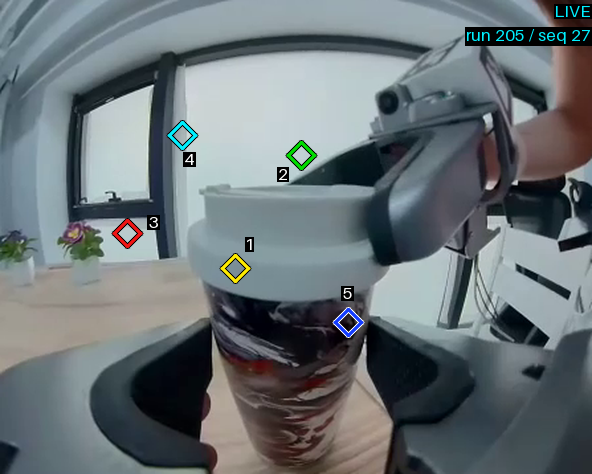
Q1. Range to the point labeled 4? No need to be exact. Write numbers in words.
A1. thirty-eight inches

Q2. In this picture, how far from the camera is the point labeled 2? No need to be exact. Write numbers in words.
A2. thirty-eight inches

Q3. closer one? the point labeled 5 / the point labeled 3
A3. the point labeled 5

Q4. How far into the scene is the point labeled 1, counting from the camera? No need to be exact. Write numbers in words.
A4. two inches

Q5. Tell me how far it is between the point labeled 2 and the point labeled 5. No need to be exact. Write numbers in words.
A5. thirty-nine inches

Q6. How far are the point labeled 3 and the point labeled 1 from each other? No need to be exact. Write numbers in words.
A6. fifty-eight inches

